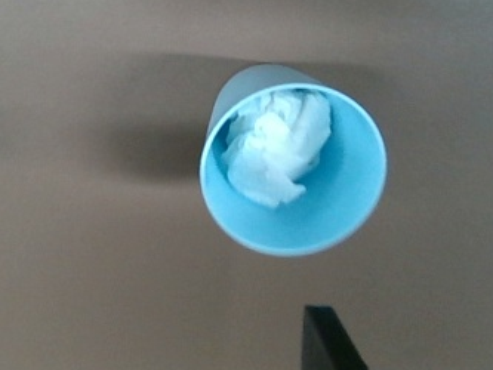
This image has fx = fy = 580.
**Question:** For this image, determine the depth of the cup located at column 292, row 160. Give it in millimetres.
**Answer:** Looks like 278 millimeters.

**Question:** Seen from my wrist camera, is the cup located at column 292, row 160 above or below my line, and how far, in millimetres?
**Answer:** Moving 32 millimeters up aligns it.

**Question:** In the left-right direction, how far is the cup located at column 292, row 160 from the fingers, in millimetres?
**Answer:** About 69 millimeters right, I think.

